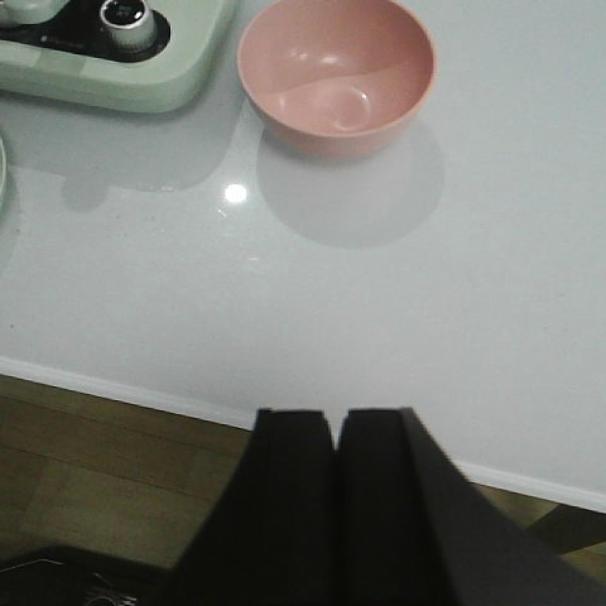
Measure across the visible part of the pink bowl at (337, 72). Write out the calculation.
Physical size ≈ 12.7 cm
Edge pixels: (241, 78), (432, 78)
Size in pixels = 432 - 241 = 191 px
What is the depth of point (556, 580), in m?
0.067
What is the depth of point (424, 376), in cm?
38.7
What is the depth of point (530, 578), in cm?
6.7
